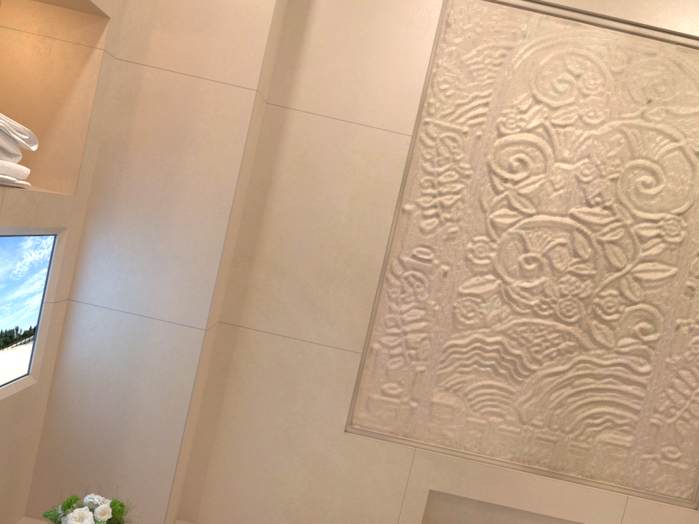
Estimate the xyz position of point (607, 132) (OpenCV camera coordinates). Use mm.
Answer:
(743, -372, 1741)

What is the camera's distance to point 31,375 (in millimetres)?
1509

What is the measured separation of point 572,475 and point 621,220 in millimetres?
765

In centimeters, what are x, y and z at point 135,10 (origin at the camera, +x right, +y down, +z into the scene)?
(-55, -65, 155)

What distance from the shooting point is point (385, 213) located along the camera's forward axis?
173cm

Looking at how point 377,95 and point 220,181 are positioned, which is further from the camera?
point 377,95

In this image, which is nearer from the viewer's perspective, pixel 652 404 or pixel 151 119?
pixel 151 119

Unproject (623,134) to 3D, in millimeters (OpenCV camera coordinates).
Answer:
(789, -368, 1742)

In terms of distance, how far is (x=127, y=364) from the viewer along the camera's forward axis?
1.60m

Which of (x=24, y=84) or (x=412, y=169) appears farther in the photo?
(x=412, y=169)

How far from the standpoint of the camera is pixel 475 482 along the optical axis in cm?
177

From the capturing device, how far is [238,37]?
1557mm

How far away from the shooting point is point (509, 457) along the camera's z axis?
179 cm

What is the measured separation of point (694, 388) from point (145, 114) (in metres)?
1.73

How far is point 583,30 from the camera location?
5.66 ft

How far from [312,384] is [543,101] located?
105cm

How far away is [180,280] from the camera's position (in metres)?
1.59

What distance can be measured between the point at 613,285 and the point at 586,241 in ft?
0.49

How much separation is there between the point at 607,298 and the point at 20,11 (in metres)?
1.74

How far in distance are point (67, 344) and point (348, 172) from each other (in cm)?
89

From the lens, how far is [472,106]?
5.69 feet
